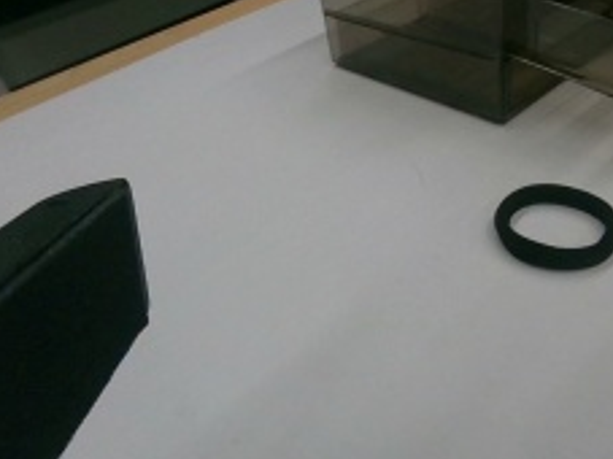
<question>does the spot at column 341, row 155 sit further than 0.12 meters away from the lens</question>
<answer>yep</answer>
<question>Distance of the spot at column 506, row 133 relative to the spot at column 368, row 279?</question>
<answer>approximately 11.6 centimeters</answer>
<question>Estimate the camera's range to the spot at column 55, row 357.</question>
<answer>approximately 7.3 centimeters</answer>
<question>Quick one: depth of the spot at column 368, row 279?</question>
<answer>approximately 22.4 centimeters</answer>
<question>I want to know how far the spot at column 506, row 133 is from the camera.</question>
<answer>approximately 28.1 centimeters</answer>
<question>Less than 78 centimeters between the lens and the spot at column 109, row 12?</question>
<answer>nope</answer>
